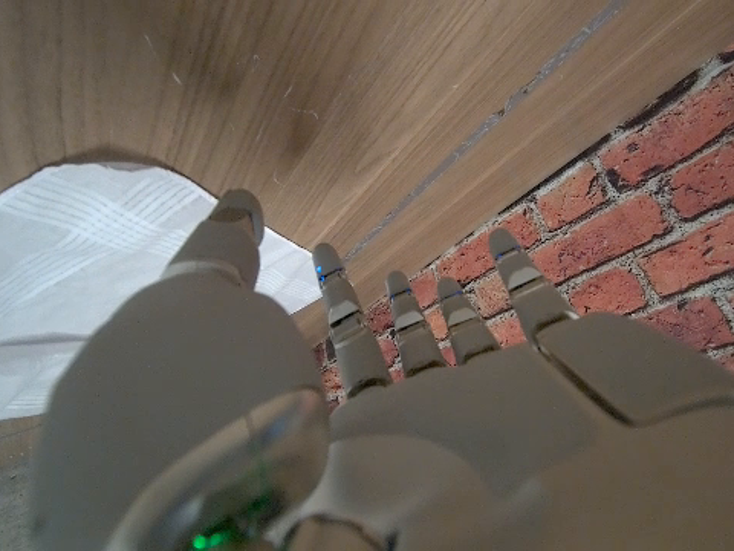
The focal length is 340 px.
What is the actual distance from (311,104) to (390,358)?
23.59 inches

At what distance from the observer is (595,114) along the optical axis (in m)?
0.382

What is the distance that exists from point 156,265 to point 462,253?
479 millimetres

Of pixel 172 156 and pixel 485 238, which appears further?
pixel 485 238

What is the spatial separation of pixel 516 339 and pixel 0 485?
2.971ft

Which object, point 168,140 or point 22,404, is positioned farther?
point 22,404

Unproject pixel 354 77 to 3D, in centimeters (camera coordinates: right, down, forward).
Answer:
(-0.7, -10.3, 19.6)

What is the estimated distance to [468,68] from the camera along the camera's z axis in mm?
231

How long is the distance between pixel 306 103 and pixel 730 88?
1.614 feet

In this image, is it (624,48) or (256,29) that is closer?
(256,29)

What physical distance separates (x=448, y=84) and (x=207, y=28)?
0.156 meters

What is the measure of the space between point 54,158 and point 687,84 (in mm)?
604

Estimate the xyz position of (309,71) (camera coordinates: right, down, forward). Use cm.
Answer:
(-3.0, -9.8, 18.1)

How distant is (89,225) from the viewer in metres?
0.207

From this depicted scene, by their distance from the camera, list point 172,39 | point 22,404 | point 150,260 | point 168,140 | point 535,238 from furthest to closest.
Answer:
point 535,238 → point 22,404 → point 150,260 → point 168,140 → point 172,39

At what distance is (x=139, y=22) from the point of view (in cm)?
13.2

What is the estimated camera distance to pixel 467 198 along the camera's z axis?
17.22 inches

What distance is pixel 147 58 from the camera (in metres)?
0.144

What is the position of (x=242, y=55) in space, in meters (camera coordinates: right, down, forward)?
(-0.057, -0.092, 0.159)

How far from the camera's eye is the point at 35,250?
8.14 inches

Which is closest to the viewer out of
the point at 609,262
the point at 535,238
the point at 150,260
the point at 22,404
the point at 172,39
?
the point at 172,39

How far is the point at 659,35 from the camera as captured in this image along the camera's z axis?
0.975ft

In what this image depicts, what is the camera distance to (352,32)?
17.2 centimetres
